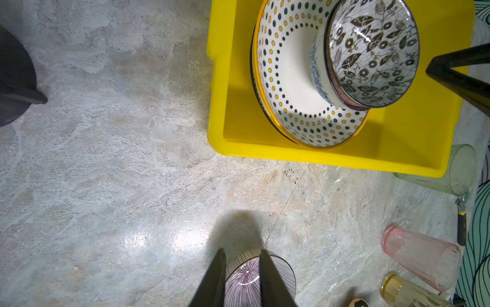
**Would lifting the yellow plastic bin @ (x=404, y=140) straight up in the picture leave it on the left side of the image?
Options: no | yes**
no

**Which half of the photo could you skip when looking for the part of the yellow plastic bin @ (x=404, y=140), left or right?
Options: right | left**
left

